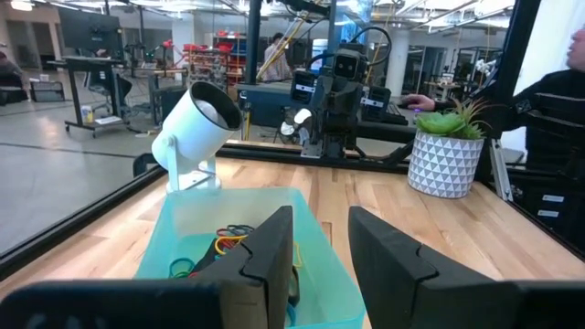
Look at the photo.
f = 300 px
- Identify whether the dark strip at x=29, y=250 is left or right of the gripper in the image.
= left
- Along the viewing direction, how far away is the dark strip at x=29, y=250? (Unit: meters)
= 0.353
- Tell me whether the hand should shift up or down, as the wrist camera sees it, to point at the dark strip at x=29, y=250.
= down
